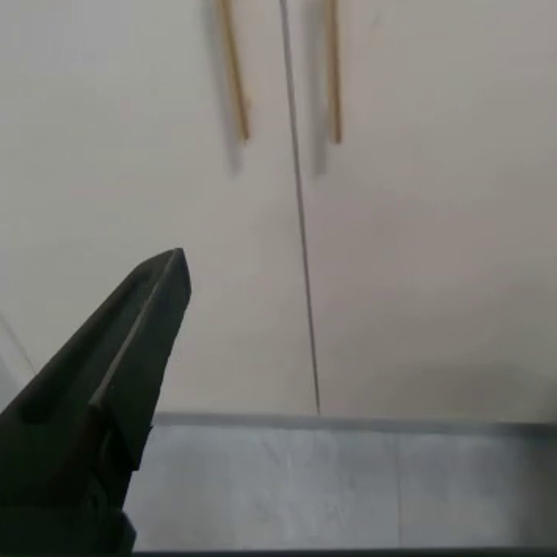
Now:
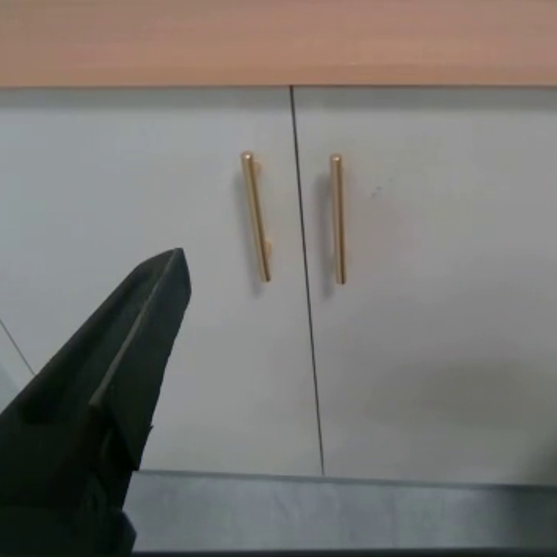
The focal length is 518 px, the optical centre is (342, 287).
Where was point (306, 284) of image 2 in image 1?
[295, 154]
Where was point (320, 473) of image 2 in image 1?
[316, 412]
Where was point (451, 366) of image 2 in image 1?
[465, 268]
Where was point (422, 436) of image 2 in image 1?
[431, 363]
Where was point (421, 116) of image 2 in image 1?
out of view
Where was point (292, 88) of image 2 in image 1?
out of view
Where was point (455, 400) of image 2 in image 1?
[470, 315]
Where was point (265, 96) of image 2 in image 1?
out of view
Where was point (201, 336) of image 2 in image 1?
[173, 228]
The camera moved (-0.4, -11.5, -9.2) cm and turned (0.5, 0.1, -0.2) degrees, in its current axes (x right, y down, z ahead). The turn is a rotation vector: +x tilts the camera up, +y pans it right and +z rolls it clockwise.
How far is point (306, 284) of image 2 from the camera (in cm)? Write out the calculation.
In image 1: (295, 154)
Lens distortion: small
Without the rotation = (295, 154) rotated by (-0.5, -0.1, 0.2) degrees = (295, 159)
Parallax in y = 159 - 284 = -125 px
Pixels from centre = 159 - 287 = -128 px
Depth = (focal length * move down - pixels from centre * move ahead) / parallax = (518 * (-11.5) - (-128) * (-9.2)) / (-125) = (-5957 - 1177.6) / (-125) = -7134.6 / (-125) = 57.1 cm
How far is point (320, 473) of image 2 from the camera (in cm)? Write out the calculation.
In image 1: (316, 412)
Lens distortion: small
Without the rotation = (316, 412) rotated by (-0.5, -0.1, 0.2) degrees = (315, 417)
Parallax in y = 417 - 473 = -56 px
Pixels from centre = 417 - 287 = 130 px
Depth = (focal length * move down - pixels from centre * move ahead) / parallax = (518 * (-11.5) - 130 * (-9.2)) / (-56) = (-5957 - (-1196)) / (-56) = -4761 / (-56) = 85.0 cm
